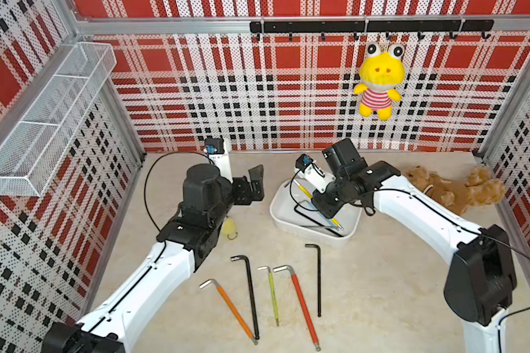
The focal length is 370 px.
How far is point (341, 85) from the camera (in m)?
1.092
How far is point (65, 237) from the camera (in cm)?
90.4
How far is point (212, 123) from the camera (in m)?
1.213
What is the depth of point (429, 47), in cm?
99.2
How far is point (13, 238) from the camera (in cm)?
73.4
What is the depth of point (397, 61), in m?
0.938
